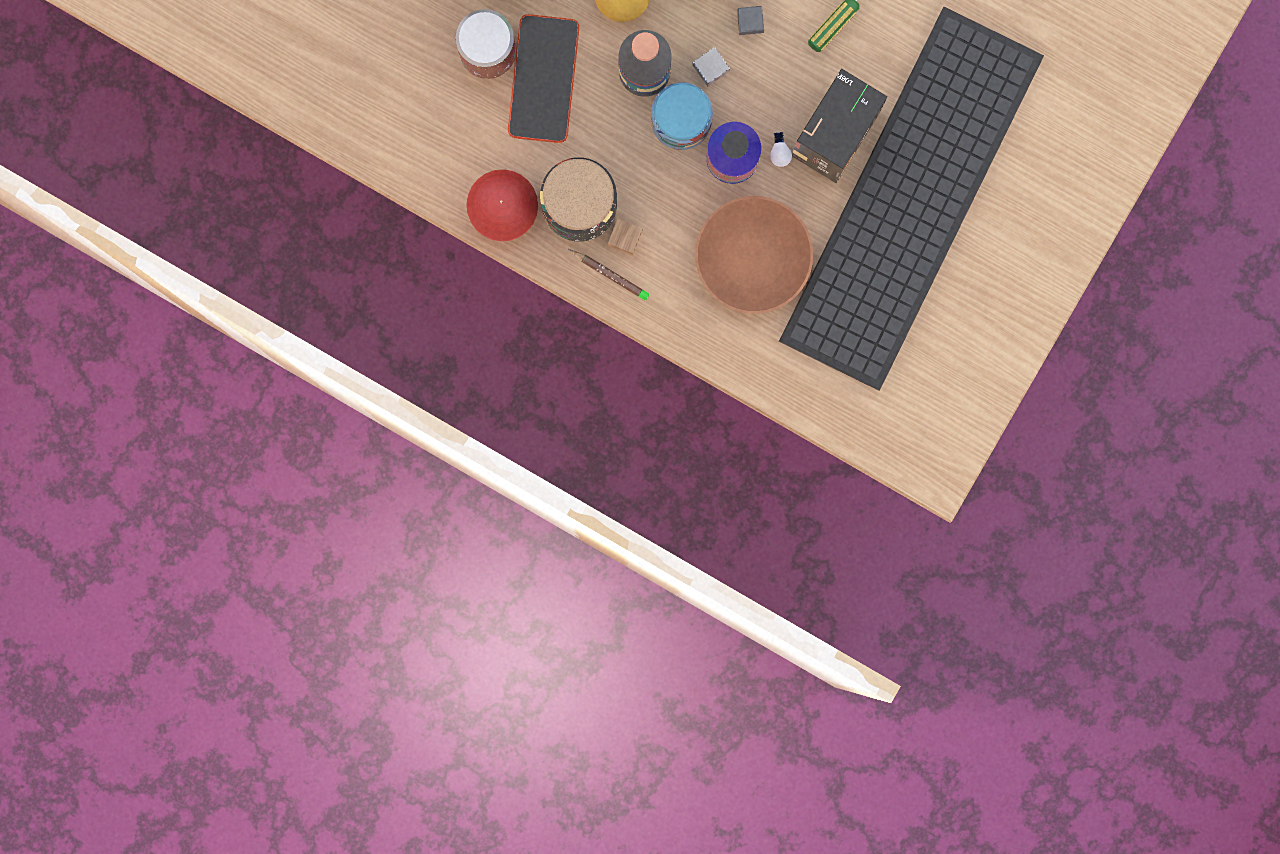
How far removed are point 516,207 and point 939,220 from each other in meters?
0.491

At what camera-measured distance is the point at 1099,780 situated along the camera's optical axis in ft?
19.763

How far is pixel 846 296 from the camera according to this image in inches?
209.58

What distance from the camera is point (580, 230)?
17.142ft

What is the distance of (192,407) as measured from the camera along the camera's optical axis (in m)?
6.042

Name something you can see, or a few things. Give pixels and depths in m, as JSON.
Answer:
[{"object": "block", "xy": [750, 20], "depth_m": 5.322}, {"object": "box", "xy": [839, 125], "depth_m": 5.178}]

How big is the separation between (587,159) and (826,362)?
0.369m

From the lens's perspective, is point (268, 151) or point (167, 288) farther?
point (268, 151)

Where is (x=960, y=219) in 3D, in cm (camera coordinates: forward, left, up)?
(532.8, -37.1, 24.0)

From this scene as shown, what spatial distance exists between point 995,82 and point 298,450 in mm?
1194

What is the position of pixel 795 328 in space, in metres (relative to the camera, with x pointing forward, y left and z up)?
(5.319, -0.180, 0.114)

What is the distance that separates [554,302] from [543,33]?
0.766m

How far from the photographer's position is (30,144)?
19.872ft

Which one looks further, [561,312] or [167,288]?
[561,312]

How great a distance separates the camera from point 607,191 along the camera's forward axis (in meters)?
5.210

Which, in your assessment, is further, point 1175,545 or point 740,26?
point 1175,545

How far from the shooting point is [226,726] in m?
6.024

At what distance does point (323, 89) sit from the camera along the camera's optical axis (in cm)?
534.6
